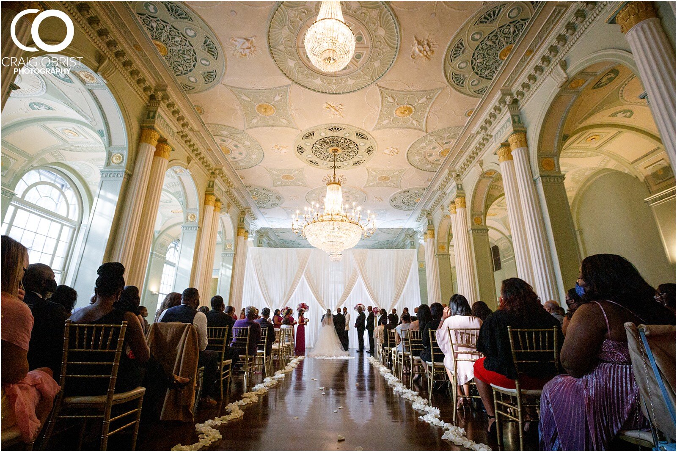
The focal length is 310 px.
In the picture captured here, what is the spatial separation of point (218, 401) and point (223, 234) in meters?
7.29

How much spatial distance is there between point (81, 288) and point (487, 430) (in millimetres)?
5207

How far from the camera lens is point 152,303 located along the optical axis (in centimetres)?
1182

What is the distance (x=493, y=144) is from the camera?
6020mm

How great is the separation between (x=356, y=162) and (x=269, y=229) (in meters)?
6.51

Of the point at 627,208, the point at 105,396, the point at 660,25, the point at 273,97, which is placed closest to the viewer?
the point at 105,396

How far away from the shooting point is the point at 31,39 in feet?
10.3

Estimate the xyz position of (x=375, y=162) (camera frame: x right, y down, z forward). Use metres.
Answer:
(0.95, -1.66, 8.04)

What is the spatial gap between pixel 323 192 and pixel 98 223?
6227 millimetres

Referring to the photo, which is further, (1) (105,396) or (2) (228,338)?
(2) (228,338)

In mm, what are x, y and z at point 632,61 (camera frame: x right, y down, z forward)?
(3067, -1718, 3219)

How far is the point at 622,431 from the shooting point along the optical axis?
1.43 metres

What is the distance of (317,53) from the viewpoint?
3393 mm

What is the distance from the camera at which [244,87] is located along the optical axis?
562 cm

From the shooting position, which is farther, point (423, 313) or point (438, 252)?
point (438, 252)

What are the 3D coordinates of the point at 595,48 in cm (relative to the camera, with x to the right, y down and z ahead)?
(307, -212, 369)

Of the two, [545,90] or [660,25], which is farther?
[545,90]

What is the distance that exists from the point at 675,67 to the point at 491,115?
310 centimetres

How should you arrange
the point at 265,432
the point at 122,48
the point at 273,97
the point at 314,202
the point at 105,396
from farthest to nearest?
the point at 314,202 > the point at 273,97 > the point at 122,48 > the point at 265,432 > the point at 105,396

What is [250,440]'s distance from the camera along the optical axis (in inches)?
83.8

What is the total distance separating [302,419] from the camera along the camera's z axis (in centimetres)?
265

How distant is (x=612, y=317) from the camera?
4.82 feet

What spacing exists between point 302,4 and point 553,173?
4.35 m
